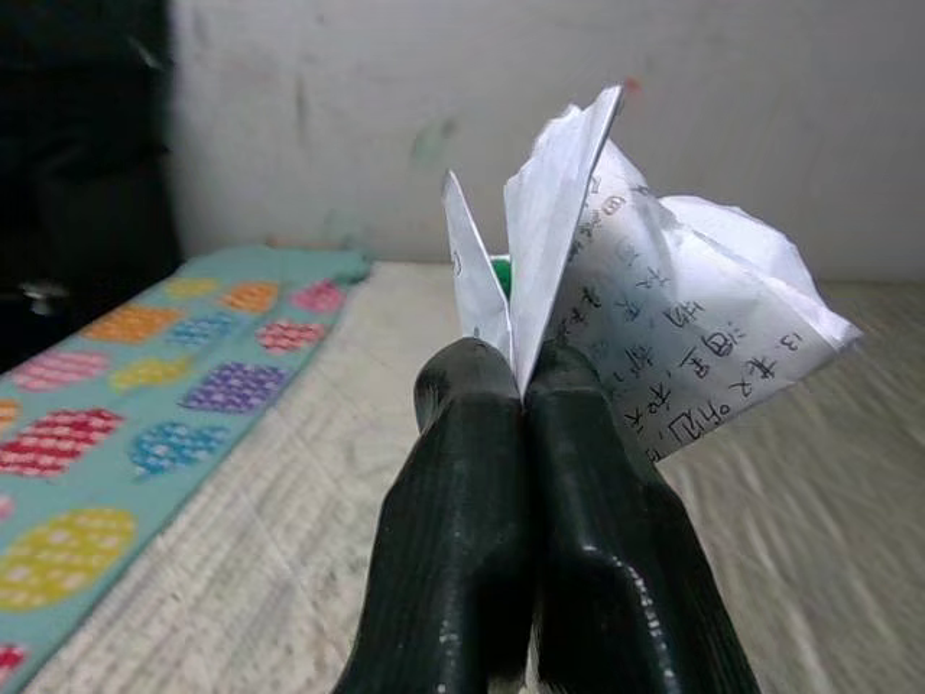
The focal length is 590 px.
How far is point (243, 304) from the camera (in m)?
1.144
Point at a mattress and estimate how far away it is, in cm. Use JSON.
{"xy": [804, 492], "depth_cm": 66.7}
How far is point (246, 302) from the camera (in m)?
1.144
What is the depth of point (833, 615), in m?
0.527
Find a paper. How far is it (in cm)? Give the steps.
Location: (695, 311)
Endpoints: (520, 172), (743, 409)
Size in the image = √((743 - 520)² + (409 - 172)²) = 325 px
Actual size ≈ 5.9 cm
Depth = focal length × actual size / size in the image = 590 × 5.9 / 325 = 10.7 cm
